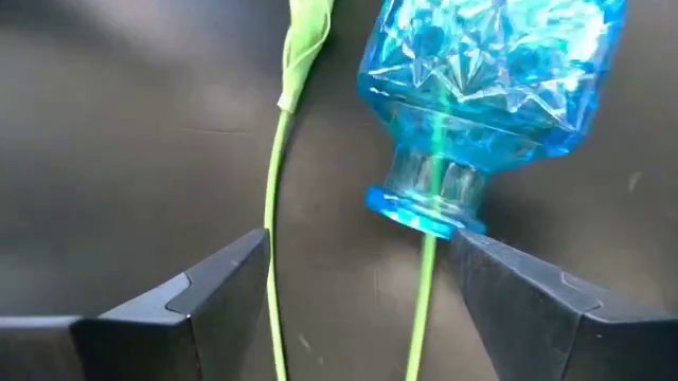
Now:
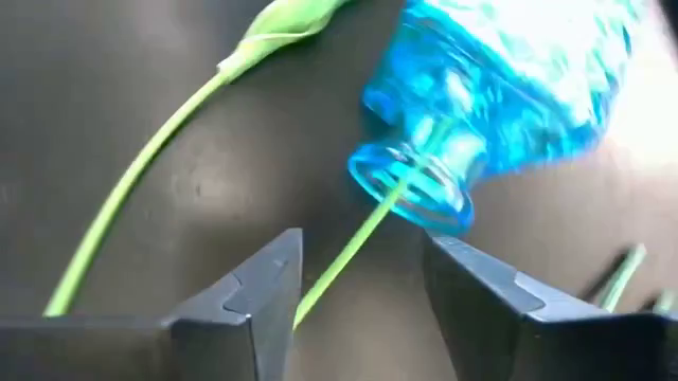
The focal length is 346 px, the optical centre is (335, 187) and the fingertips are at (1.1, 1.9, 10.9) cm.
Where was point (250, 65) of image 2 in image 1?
[298, 93]
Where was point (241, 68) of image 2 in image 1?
[293, 100]
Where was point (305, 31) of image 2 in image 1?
[322, 35]
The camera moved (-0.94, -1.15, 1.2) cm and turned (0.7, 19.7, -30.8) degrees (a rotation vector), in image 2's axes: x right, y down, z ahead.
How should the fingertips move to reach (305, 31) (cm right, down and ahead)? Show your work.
Match in image 1: (322, 35)
Lens distortion: small
Corrected for the turn = (322, 35) rotated by (-0.7, -19.7, 30.8) degrees = (287, 19)
Disparity in x = 287 - 305 = -18 px
Pixels from centre = 287 - 335 = -48 px
Depth = (focal length * move right - pixels from centre * move ahead) / disparity = (346 * (-0.94) - (-48) * 1.2) / (-18) = (-325.24 - (-57.6)) / (-18) = -267.64 / (-18) = 14.9 cm
Right of the camera = (x - centre x) * depth / focal length = (305 - 335) * 14.9 / 346 = -1.3 cm
Down from the camera = (y - centre y) * depth / focal length = (31 - 187) * 14.9 / 346 = -6.7 cm
From the fingertips = (right, down, depth) - fingertips = (-1.3, -6.7, 14.9) - (1.1, 1.9, 10.9) = (-2.4, -8.6, 4.0) cm
Between the fingers? no
